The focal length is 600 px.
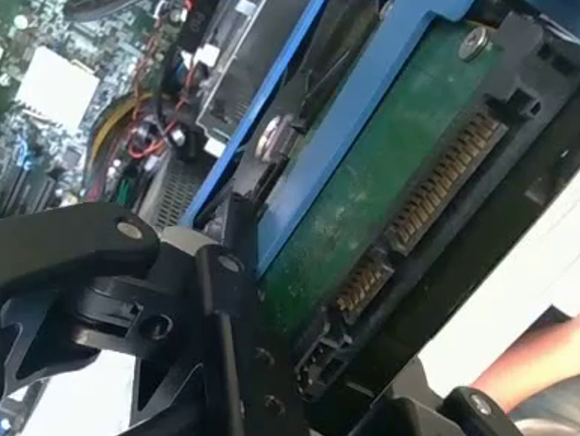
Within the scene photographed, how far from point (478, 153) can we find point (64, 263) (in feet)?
0.220

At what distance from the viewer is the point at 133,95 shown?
14.48 inches

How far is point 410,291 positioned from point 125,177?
34.0 cm

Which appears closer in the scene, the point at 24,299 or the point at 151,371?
the point at 24,299

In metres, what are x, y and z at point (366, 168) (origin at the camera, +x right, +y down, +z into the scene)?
(0.015, -0.009, 0.117)

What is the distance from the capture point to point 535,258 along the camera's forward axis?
0.514 m

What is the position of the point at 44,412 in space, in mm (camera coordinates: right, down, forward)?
(-226, 179, 525)

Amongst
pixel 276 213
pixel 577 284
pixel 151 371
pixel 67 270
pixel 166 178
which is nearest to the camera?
pixel 67 270

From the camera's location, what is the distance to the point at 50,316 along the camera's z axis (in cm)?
9.9

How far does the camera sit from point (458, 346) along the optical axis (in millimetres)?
552

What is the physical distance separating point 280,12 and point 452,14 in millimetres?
186

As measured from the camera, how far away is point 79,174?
44.0cm

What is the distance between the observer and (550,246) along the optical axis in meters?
0.509

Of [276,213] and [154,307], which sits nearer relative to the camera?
[154,307]

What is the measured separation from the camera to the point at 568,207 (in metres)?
0.493

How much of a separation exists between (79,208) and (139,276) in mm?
16

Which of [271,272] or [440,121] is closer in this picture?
[440,121]

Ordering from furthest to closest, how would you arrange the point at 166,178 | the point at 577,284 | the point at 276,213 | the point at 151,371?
the point at 577,284 > the point at 166,178 > the point at 276,213 > the point at 151,371

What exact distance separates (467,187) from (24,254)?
0.070 m

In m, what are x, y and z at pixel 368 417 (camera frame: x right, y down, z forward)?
(0.015, 0.038, 0.111)

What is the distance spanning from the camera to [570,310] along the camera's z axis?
0.657 m

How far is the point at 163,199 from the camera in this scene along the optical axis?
34.4cm
